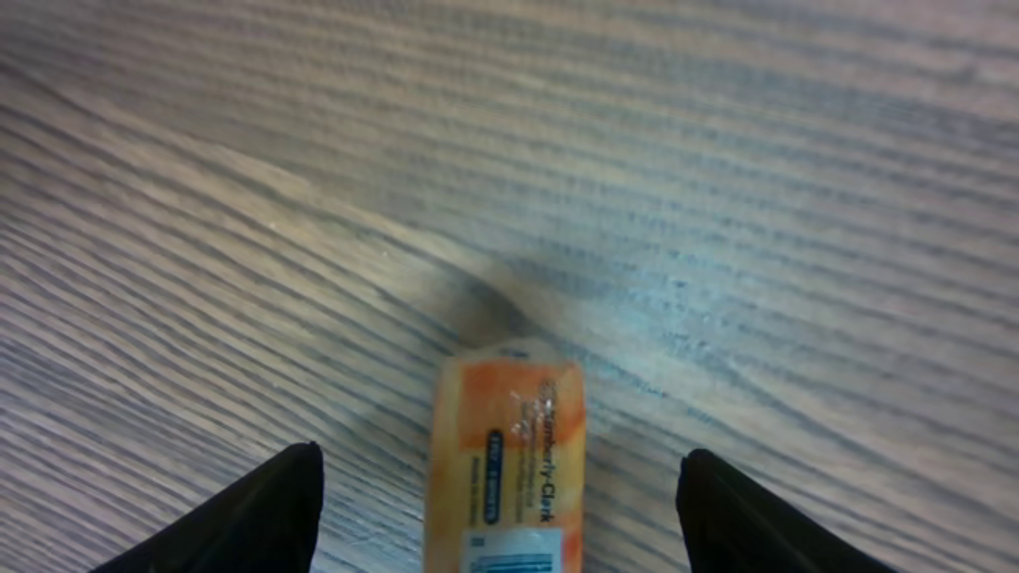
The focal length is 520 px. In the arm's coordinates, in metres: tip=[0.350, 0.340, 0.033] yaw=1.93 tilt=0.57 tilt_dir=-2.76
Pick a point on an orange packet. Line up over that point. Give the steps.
Orange packet: pixel (503, 506)
Spot straight below the gripper: (504, 473)
Gap right in the picture ~ 0.000 m
Gap up in the picture ~ -0.002 m
Picture right, in the arm's axes = (cos(yaw), sin(yaw)) = (cos(1.93), sin(1.93)) = (-0.352, 0.936)
Picture up, in the arm's axes = (-sin(yaw), cos(yaw)) = (-0.936, -0.352)
Move = gap right * picture right + gap up * picture up = 0.000 * (-0.352, 0.936) + (-0.002) * (-0.936, -0.352) = (0.002, 0.001) m
Goal = tip + move = (0.350, 0.340) + (0.002, 0.001) = (0.352, 0.341) m
Distance to move = sqrt(0.002**2 + 0.001**2) = 0.002 m
Lined up to begin with (within 0.02 m)? 0.002 < 0.02, so yes
